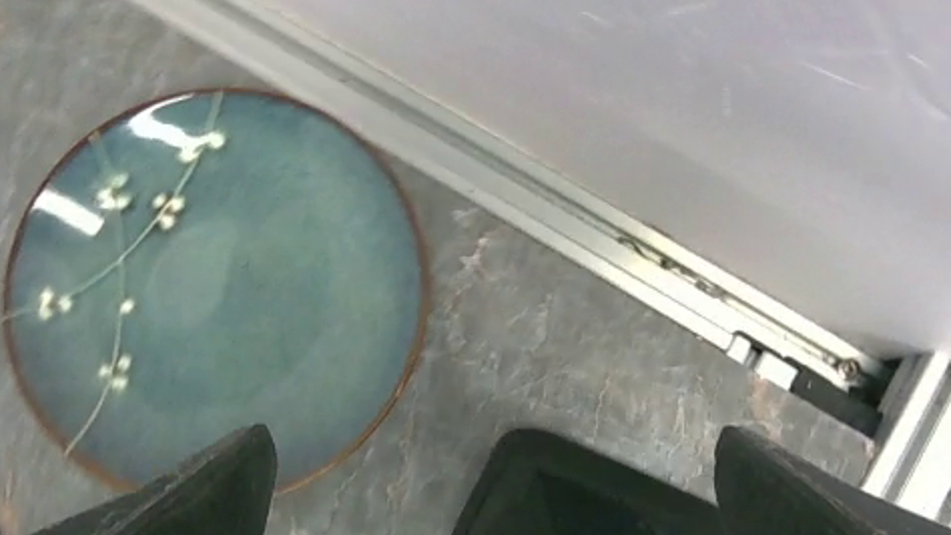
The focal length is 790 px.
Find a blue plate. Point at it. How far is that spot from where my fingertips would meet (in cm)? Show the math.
Where the fingertips would meet: pixel (491, 444), depth ~ 14.9 cm
Blue plate: pixel (217, 267), depth ~ 40.9 cm
Forward = object depth - fingertip depth = 40.9 - 14.9 = 26.0 cm
Right of the fingertips ~ -14.7 cm
Down from the fingertips ~ -5.6 cm
Distance = sqrt(forward**2 + right**2 + down**2) = sqrt(26.0**2 + (-14.7)**2 + (-5.6)**2) = 30.4 cm
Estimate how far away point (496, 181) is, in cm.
46.7
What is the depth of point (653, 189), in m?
0.418
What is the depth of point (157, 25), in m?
0.437
